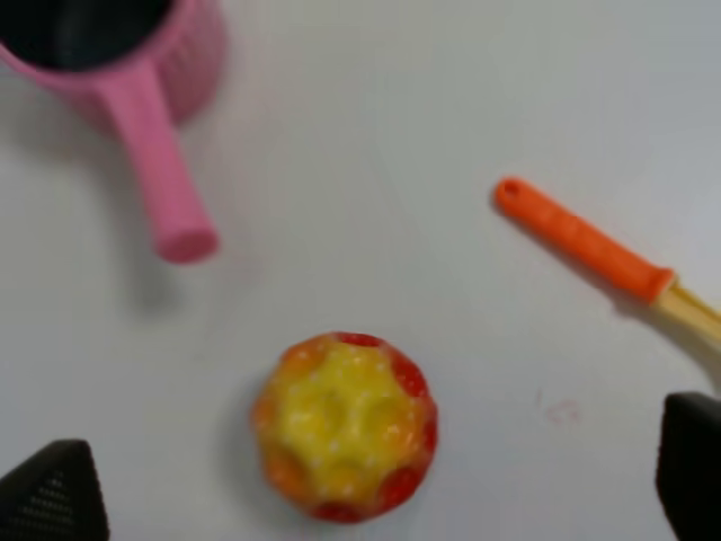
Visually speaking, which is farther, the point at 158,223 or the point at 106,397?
the point at 106,397

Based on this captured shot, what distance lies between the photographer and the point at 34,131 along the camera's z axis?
0.313 meters

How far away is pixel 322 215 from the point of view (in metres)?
0.294

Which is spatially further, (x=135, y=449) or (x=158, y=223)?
(x=135, y=449)

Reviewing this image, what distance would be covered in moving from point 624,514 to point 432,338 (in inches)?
3.79

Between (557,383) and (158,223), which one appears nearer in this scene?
(158,223)

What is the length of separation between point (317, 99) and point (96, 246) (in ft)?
0.381

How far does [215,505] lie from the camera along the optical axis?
275 millimetres

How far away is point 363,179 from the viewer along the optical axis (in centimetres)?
29.5

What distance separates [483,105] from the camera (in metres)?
0.296

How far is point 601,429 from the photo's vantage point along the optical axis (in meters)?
0.266

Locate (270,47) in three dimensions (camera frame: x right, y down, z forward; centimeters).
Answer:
(-4.0, -9.8, 31.0)

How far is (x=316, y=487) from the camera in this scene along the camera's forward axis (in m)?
0.210

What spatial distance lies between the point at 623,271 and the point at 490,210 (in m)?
0.057

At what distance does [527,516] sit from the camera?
0.860ft

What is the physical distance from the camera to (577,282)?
27.9 centimetres

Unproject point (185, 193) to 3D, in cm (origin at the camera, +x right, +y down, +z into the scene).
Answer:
(-5.8, -2.4, 23.0)

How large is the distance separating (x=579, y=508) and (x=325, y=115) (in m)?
0.190

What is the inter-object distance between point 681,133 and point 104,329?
25.6cm

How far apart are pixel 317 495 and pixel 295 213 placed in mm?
127

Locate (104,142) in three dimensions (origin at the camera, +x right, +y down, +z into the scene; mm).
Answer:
(-114, -55, 309)
